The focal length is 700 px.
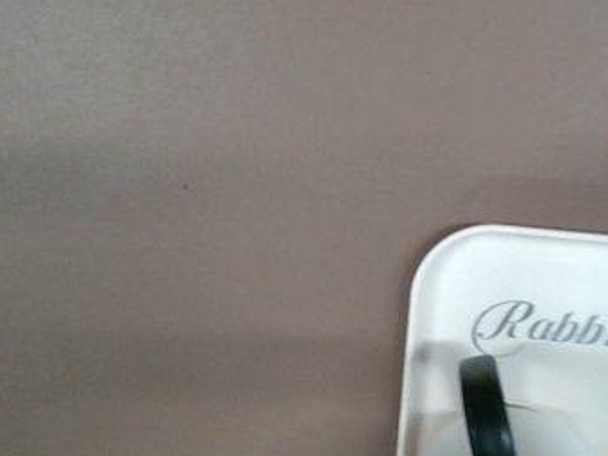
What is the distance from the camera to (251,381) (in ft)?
1.096

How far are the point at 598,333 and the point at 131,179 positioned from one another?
222mm

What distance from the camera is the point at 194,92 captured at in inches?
12.45

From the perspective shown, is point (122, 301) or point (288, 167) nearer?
point (288, 167)

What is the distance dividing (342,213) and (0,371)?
18.7cm

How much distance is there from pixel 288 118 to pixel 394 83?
0.048 m

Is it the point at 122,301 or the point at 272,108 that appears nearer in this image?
the point at 272,108

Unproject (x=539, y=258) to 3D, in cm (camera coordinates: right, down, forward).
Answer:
(10.4, 1.3, 29.5)

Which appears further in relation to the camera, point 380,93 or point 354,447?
point 354,447

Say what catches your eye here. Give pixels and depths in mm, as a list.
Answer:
- black handle (492, 422): 241 mm

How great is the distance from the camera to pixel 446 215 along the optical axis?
30.4 cm

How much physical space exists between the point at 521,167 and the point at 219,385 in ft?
0.573

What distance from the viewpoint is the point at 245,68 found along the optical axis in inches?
12.22

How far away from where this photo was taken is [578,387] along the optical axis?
0.992 feet

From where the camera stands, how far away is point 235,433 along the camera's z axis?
0.340 metres

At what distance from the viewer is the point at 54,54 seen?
32.5 centimetres

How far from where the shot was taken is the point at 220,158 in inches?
12.55

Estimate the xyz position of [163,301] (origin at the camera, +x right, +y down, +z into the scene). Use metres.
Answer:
(-0.065, 0.035, 0.335)
